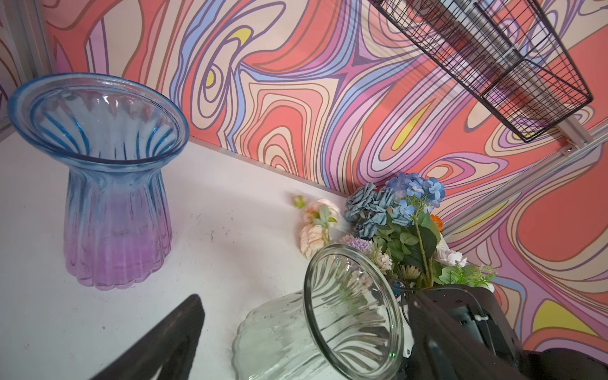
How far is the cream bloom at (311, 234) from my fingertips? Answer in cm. roughly 36.2 cm
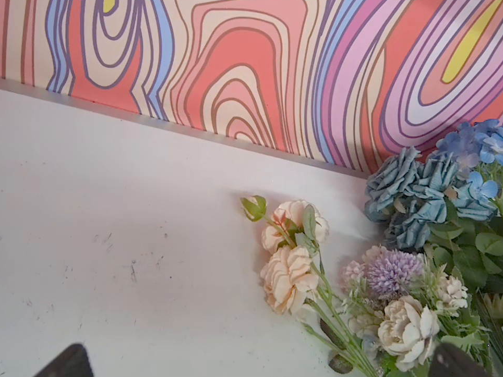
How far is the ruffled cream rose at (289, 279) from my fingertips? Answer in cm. roughly 27.6 cm
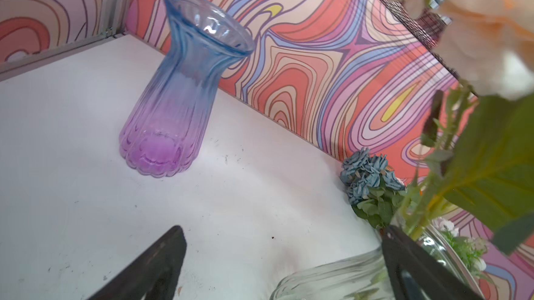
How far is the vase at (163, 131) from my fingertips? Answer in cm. roughly 21.7 cm
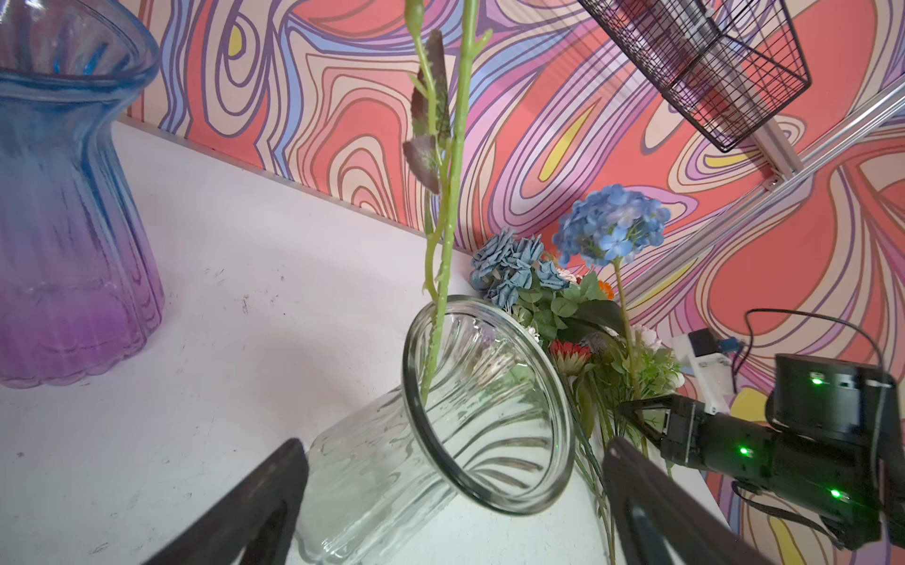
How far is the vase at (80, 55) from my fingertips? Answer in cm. roughly 24.5 cm
